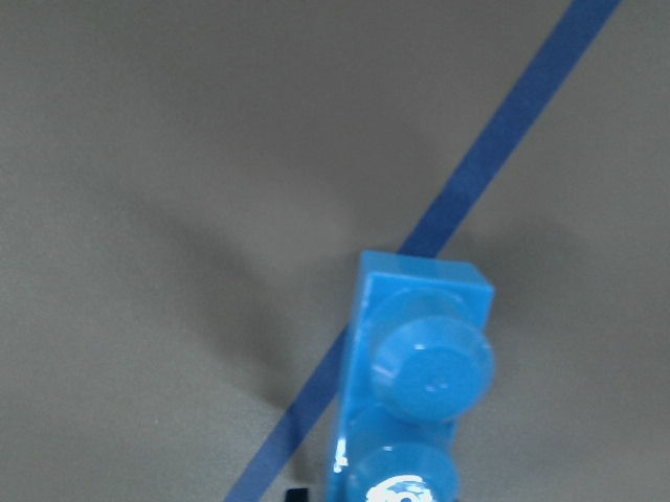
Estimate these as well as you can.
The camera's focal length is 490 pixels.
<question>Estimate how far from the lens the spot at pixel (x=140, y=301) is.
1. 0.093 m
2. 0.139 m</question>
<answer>2. 0.139 m</answer>
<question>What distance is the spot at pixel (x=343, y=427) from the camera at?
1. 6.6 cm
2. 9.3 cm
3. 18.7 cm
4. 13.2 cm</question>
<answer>4. 13.2 cm</answer>
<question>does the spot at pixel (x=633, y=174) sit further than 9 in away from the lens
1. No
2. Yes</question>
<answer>1. No</answer>
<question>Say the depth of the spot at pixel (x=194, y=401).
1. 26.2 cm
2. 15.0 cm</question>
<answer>2. 15.0 cm</answer>
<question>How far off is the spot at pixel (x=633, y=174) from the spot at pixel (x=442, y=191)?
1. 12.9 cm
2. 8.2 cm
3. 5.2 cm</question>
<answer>3. 5.2 cm</answer>
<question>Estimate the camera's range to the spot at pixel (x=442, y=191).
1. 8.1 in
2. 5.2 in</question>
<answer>2. 5.2 in</answer>
